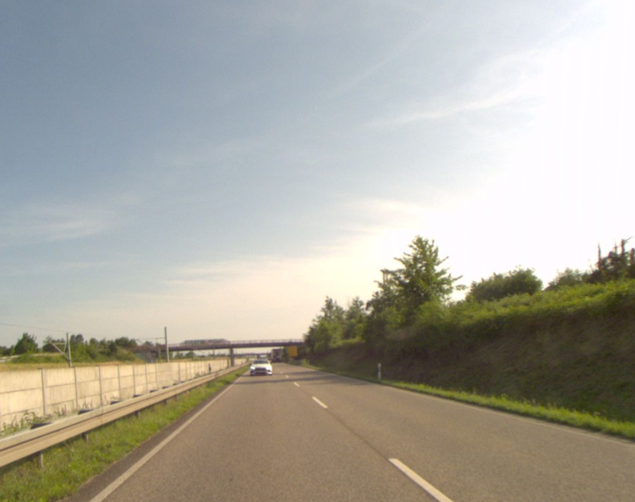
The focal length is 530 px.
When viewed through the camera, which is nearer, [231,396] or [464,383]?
[231,396]

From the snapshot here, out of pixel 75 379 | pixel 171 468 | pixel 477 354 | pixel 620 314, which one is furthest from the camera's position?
pixel 75 379

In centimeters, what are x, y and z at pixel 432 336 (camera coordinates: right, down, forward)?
(644, 503, 3083)

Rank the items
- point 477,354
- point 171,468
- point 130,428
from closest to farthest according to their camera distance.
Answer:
point 171,468, point 130,428, point 477,354

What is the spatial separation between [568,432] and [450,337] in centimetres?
1986

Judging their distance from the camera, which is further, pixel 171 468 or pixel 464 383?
pixel 464 383

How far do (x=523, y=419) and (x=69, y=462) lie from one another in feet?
31.3

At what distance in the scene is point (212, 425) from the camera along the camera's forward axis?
40.4ft

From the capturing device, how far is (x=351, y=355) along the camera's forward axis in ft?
206

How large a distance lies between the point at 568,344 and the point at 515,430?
34.5 feet

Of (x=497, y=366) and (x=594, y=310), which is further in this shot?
(x=497, y=366)

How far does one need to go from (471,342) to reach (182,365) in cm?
4166

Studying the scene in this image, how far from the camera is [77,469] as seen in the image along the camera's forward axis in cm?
703

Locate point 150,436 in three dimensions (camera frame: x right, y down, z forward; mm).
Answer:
(-3562, 3864, 10314)

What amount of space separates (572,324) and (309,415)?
12.4m

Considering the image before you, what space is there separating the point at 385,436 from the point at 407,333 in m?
28.4

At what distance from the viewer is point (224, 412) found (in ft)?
50.0

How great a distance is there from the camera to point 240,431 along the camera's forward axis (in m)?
11.2

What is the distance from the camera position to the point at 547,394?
16400 millimetres

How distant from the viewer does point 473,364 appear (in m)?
24.7

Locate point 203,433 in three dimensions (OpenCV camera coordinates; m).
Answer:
(-2.59, 4.03, 11.07)

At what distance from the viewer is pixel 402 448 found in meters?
8.61

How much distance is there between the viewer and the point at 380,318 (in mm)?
47049
